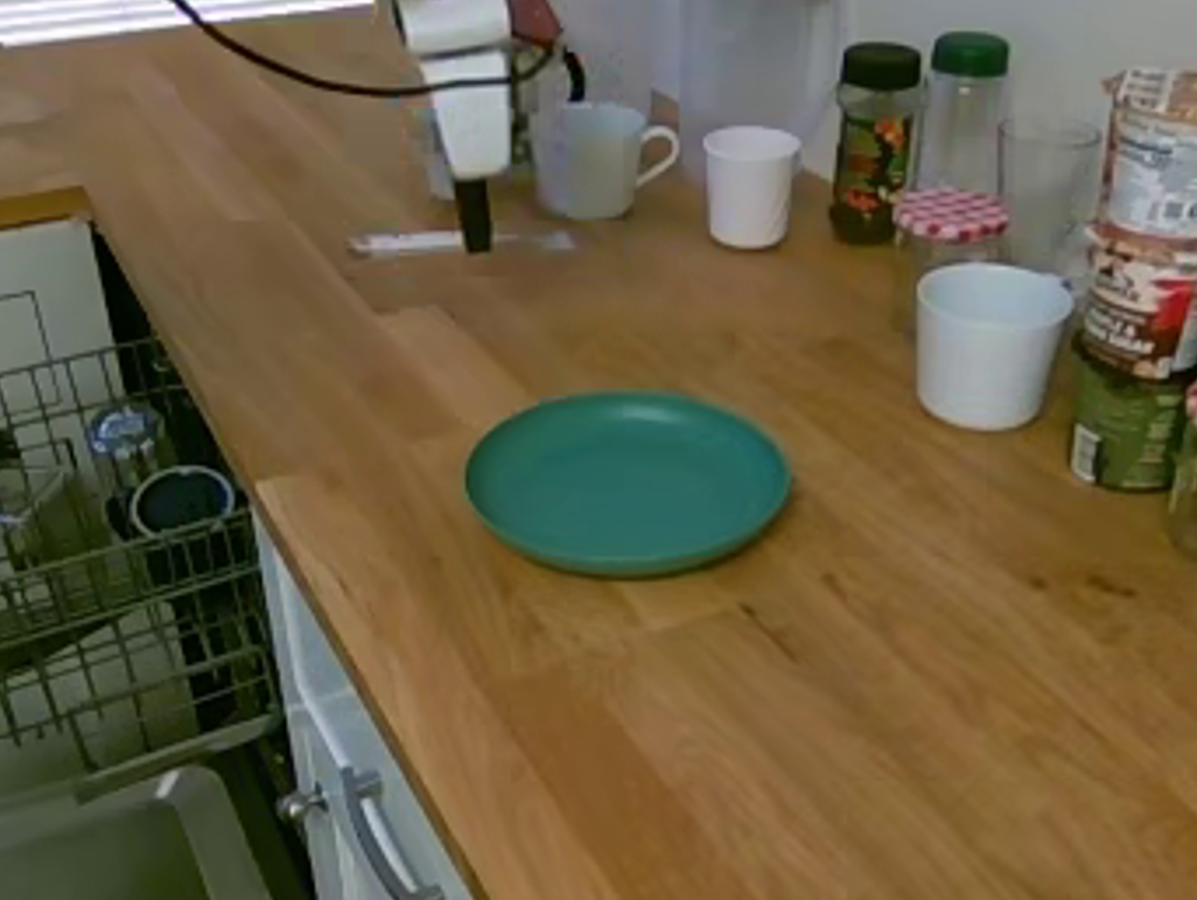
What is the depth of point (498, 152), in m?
0.850
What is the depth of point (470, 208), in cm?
96.2
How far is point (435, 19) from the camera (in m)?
0.811
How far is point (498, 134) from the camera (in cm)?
84.4
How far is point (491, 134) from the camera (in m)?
0.843
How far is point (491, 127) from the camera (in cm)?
84.1
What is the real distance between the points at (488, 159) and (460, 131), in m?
0.025
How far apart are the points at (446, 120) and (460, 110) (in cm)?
1.1
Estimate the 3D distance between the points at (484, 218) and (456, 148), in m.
0.130
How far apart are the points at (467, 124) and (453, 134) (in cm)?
1.1
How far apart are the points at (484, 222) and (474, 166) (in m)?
0.123
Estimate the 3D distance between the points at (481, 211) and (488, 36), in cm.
16.7
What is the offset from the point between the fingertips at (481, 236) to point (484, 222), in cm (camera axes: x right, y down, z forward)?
0.5, -0.6, -2.1
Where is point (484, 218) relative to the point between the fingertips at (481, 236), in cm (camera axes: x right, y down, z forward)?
0.5, -0.8, -2.3
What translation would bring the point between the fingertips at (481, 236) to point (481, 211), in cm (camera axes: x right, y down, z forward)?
0.3, -1.2, -2.9
